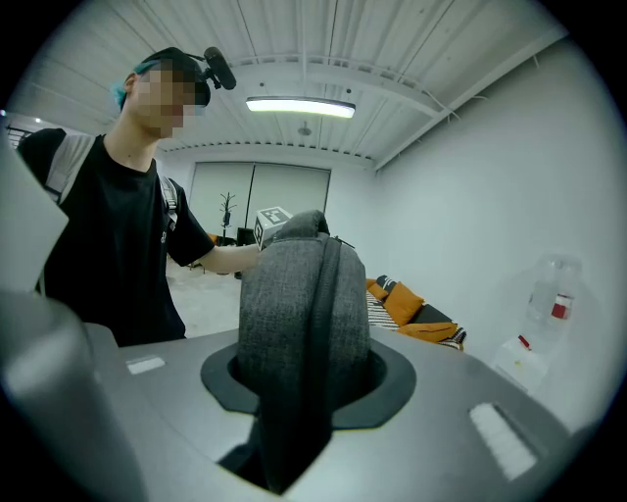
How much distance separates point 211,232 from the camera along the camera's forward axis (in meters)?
3.17

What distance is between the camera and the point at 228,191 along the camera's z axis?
121.19 inches

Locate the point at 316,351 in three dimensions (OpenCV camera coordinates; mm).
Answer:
(2, 51, 65)

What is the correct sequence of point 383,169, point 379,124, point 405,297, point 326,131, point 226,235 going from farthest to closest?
point 226,235 → point 383,169 → point 326,131 → point 379,124 → point 405,297

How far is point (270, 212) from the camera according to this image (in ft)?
1.09

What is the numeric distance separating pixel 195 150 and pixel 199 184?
899mm

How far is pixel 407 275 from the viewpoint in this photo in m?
1.74

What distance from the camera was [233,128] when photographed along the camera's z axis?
6.995 ft

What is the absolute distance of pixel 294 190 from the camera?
3.11 metres

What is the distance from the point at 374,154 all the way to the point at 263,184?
247.9 cm

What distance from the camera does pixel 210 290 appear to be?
2.13m

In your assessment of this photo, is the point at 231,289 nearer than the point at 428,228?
No

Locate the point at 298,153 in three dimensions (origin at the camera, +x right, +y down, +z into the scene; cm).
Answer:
(-31.1, -203.1, 281.9)

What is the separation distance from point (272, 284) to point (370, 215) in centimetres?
324.2

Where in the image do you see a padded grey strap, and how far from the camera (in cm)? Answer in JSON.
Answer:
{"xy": [295, 324], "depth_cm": 6.3}

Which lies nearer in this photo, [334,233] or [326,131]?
[326,131]

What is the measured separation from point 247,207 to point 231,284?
172.4 cm

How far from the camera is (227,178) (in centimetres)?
304.5
